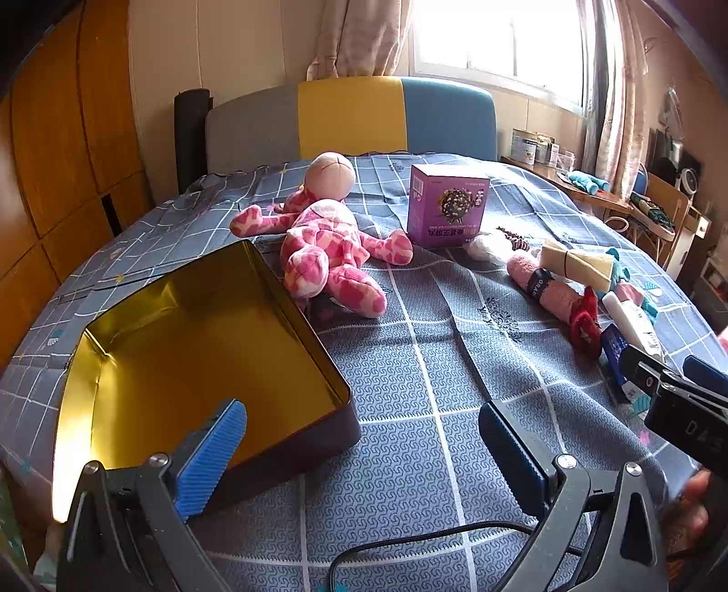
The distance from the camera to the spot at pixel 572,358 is 0.236 m.
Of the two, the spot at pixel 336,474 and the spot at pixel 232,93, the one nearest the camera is the spot at pixel 336,474.
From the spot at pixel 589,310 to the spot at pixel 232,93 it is 1.376 m.
